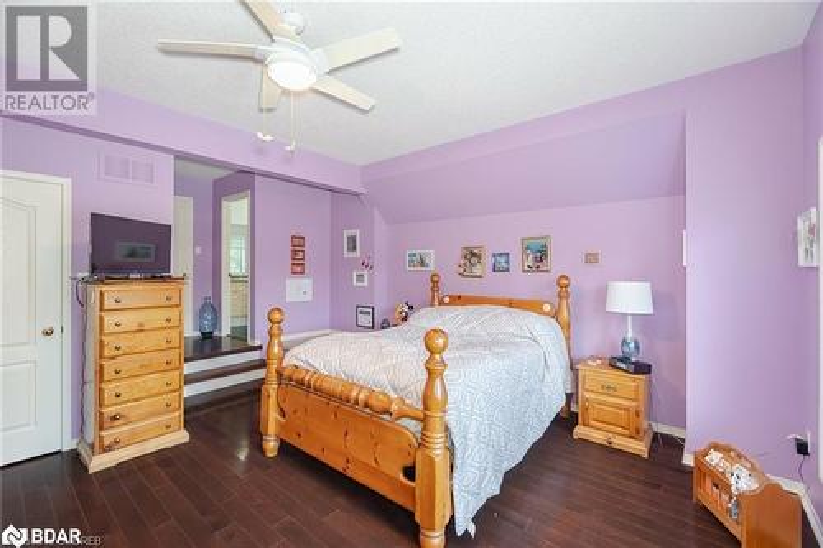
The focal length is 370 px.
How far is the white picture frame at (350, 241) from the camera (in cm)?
540.4
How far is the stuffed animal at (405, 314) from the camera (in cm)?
468.4
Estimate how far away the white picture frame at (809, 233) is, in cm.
200.0
